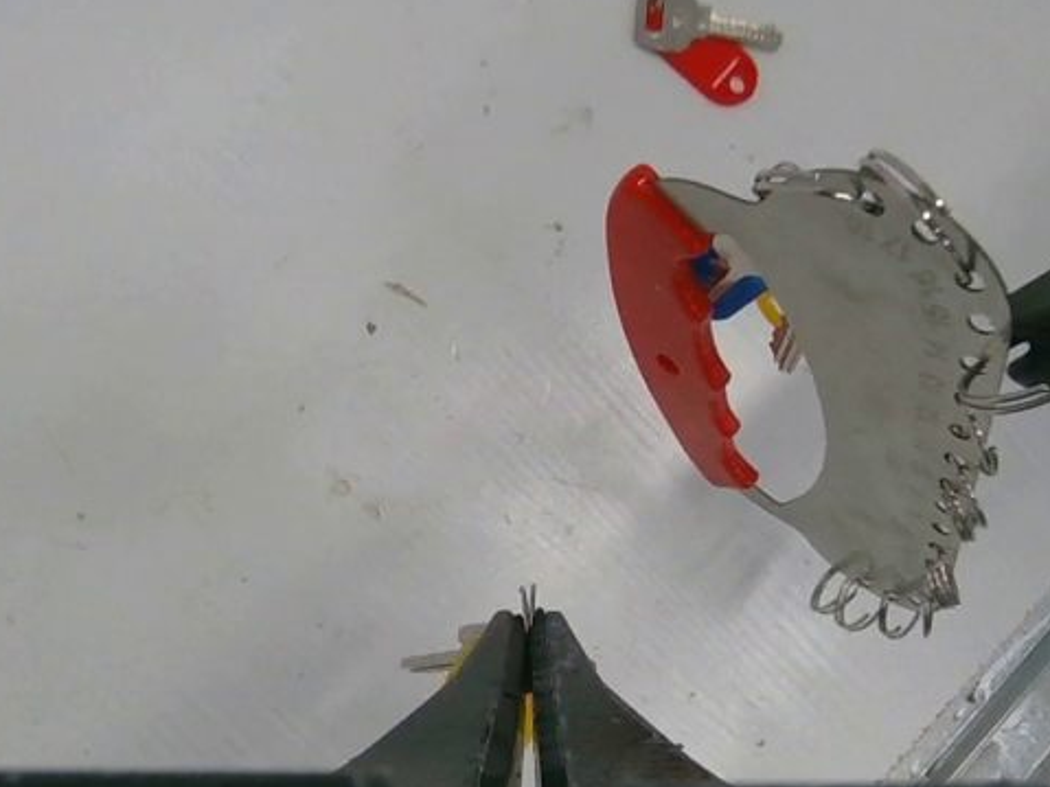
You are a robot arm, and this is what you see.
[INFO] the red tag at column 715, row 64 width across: 28 mm
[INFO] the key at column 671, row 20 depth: 298 mm
